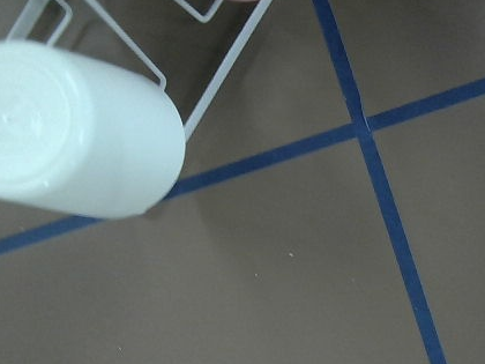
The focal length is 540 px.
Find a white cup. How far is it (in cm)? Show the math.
Pixel: (51, 128)
Edge pixels: (41, 207), (79, 55)
Size in the image = sqrt((79 - 41)^2 + (207 - 55)^2) = 157 px
Real size: about 5.7 cm
Distance = focal length * real size / size in the image = 540 * 5.7 / 157 = 19.6 cm
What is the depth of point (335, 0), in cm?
33.5
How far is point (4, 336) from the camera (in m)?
0.352
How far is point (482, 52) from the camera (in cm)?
32.9
